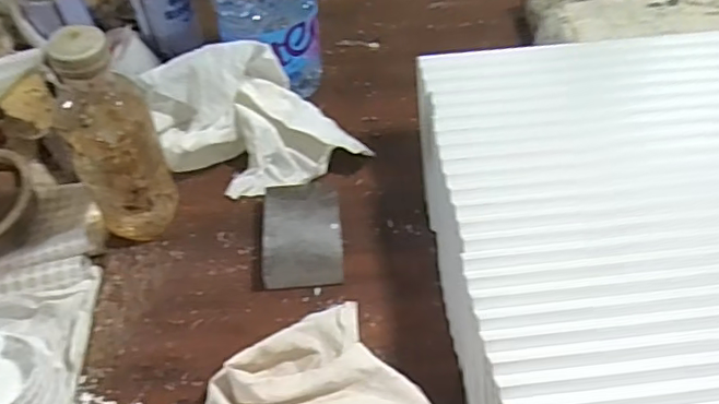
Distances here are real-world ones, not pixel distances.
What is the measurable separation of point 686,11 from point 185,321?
1.851ft

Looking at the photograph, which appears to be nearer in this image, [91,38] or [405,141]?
[91,38]

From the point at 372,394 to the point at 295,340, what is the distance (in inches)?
3.07

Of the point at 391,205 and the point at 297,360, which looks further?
the point at 391,205

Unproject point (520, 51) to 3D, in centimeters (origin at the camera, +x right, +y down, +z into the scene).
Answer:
(15.1, -14.0, 59.1)

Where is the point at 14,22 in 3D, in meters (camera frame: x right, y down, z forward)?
(-0.390, -0.203, 0.715)

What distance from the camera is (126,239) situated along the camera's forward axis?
0.596 meters

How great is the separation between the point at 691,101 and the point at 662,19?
0.089 meters

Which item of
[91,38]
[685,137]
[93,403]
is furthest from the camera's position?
[685,137]

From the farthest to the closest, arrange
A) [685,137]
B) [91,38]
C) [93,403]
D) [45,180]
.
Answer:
1. [45,180]
2. [685,137]
3. [93,403]
4. [91,38]

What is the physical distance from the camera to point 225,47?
60.9cm

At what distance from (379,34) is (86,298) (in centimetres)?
45.9

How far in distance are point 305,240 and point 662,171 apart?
32.7 centimetres

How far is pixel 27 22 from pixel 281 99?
316 millimetres

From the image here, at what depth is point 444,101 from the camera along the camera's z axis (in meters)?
0.540

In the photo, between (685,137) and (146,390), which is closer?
(146,390)

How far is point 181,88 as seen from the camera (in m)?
0.650

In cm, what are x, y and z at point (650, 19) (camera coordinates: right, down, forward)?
(28.6, -18.0, 62.1)

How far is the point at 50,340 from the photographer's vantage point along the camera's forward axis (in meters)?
0.547

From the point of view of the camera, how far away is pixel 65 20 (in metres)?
0.702

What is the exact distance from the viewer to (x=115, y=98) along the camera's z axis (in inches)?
19.24

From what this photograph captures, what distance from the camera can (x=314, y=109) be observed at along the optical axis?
64.1 cm

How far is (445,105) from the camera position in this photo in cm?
53.7
